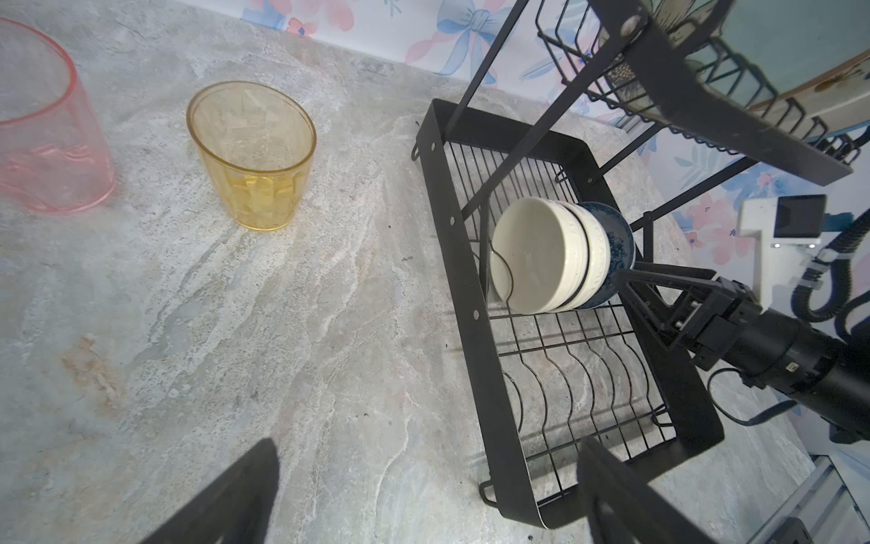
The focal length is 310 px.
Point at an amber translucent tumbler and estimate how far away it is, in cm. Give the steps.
Pixel: (261, 180)
Edges: (207, 173), (314, 127)
Apparent size = sqrt((314 - 207)**2 + (173 - 127)**2) = 116 px
Actual size ~ 8.2 cm
Depth = focal length * actual size / apparent size = 310 * 8.2 / 116 = 21.9 cm
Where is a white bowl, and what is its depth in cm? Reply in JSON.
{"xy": [539, 242], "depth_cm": 31.2}
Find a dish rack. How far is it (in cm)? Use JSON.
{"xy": [572, 376], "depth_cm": 36.9}
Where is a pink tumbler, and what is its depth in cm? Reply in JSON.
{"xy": [68, 134], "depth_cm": 18.9}
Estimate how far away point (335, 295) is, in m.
0.292
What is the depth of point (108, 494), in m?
0.186
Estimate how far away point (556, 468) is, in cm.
31.1
